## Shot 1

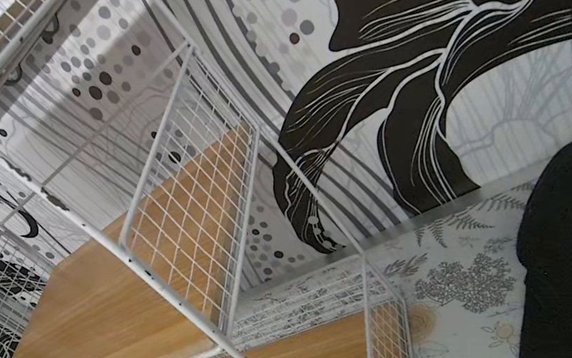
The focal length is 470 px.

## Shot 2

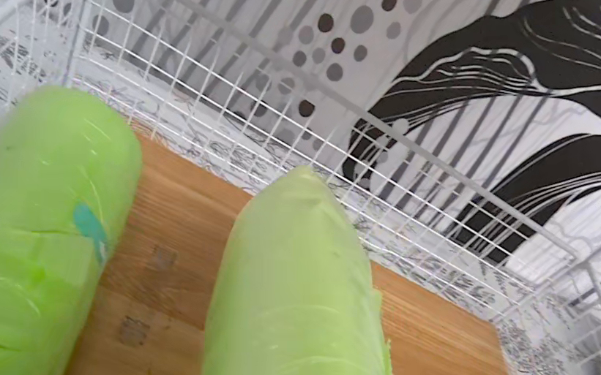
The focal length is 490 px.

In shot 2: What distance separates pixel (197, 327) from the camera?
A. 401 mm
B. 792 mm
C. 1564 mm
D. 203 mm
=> D.
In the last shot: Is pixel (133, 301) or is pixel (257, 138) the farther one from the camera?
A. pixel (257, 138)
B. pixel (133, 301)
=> A.
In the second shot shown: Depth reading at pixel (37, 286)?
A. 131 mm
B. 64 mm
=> A.
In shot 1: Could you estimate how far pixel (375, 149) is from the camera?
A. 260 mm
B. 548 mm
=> B.
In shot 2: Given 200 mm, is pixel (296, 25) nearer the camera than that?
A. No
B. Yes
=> A.
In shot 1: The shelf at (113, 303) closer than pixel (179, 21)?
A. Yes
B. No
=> A.
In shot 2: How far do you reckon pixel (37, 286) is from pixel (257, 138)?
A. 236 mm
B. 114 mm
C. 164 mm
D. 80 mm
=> A.
